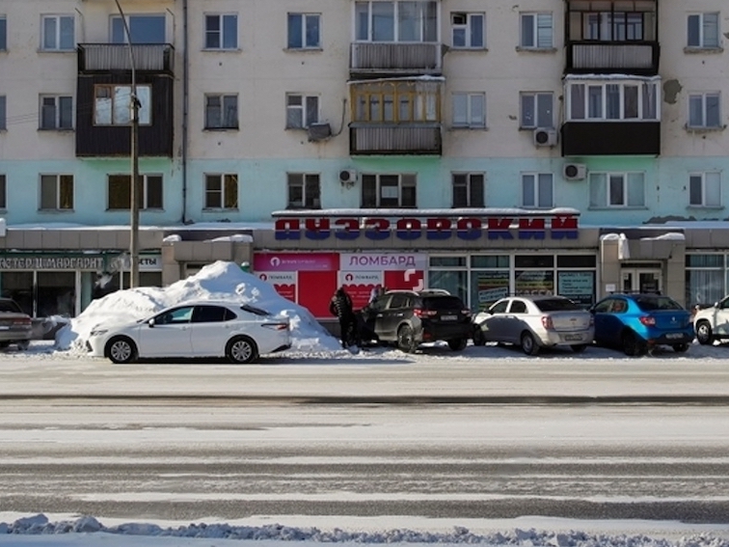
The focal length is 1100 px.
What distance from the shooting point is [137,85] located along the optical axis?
37274 mm

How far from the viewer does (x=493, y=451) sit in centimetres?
1109

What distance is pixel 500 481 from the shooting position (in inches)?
371

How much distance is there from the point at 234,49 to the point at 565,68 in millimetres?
11367

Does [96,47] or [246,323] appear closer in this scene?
[246,323]

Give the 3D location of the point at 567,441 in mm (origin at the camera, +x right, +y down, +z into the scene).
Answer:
(2170, 1794, 11742)

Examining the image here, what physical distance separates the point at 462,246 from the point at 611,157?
6298mm

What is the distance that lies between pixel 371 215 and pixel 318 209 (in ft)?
7.60

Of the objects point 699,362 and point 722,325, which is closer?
point 699,362

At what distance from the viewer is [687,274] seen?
119 feet

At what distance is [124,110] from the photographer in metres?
37.6

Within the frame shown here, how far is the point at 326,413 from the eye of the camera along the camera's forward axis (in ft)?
46.9

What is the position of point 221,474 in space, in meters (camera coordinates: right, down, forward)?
(-1.28, 1.79, 9.82)

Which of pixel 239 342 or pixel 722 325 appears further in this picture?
pixel 722 325

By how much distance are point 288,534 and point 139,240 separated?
29.6 m

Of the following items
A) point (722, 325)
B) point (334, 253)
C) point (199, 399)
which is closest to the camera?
point (199, 399)

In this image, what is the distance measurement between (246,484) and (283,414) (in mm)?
4900

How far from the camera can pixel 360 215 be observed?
35.8m

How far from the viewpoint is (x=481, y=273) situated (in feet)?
120

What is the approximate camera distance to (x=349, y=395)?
16839mm

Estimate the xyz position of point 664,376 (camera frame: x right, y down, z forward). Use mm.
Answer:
(5558, 1909, 20305)

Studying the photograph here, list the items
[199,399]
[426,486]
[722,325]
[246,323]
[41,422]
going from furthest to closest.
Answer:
1. [722,325]
2. [246,323]
3. [199,399]
4. [41,422]
5. [426,486]

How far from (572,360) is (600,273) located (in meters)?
11.2
